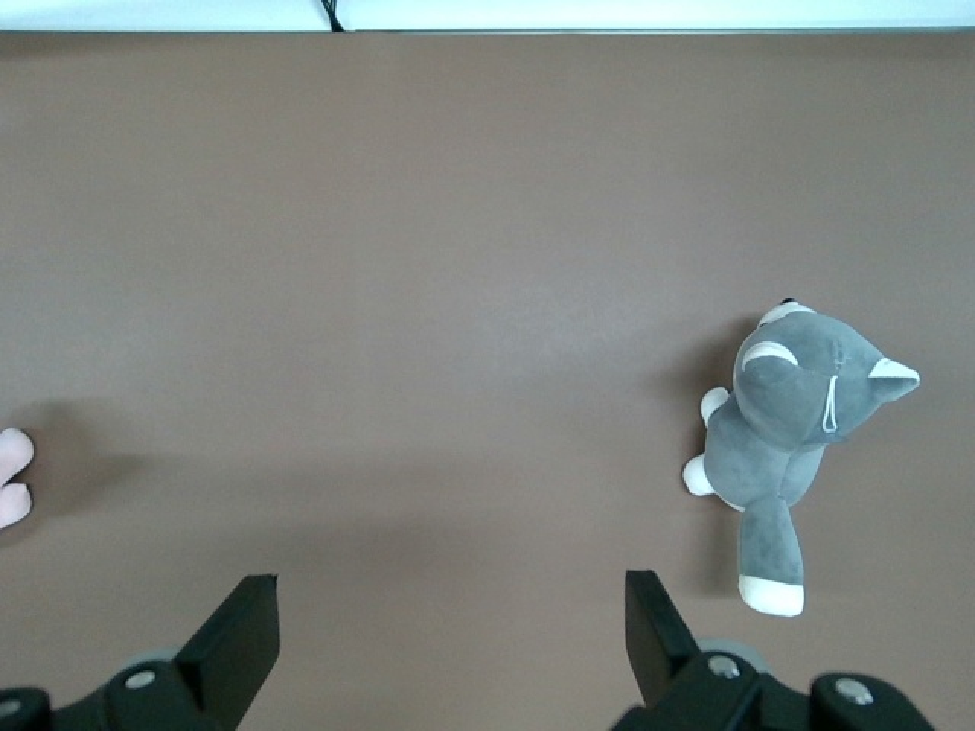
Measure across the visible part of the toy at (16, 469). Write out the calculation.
True size ≈ 9.2 cm
Edges: (16, 430), (16, 521)
Size in the image = 521 − 430 = 91 px
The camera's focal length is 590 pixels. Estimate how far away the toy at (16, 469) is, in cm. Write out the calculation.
Distance from the camera = focal length × true size / size in the image = 590 × 9.2 / 91 = 59.6 cm
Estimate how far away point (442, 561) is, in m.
0.61
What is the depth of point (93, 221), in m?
0.61
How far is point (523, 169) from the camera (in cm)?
61.6
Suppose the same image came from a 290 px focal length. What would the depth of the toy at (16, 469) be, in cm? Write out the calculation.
Distance from the camera = focal length × true size / size in the image = 290 × 9.2 / 91 = 29.3 cm
